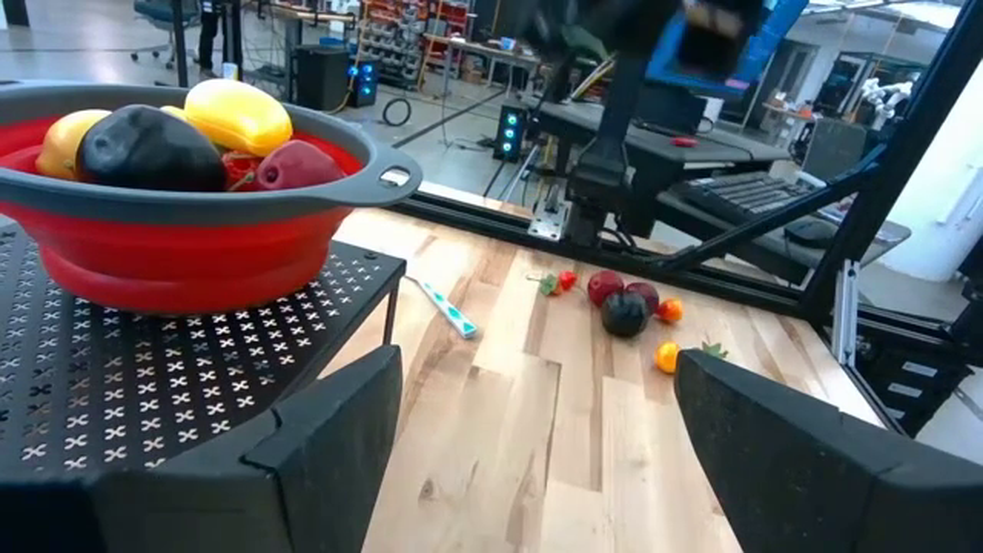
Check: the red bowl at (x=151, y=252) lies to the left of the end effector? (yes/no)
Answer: yes
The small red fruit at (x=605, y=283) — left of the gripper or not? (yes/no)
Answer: no
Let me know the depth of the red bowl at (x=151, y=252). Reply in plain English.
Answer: The depth is 0.195 m.
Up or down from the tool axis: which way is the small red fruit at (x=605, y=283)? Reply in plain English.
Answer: Go down.
